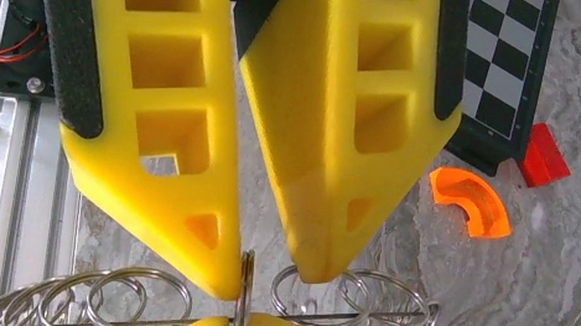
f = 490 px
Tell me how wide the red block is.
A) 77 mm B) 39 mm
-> B
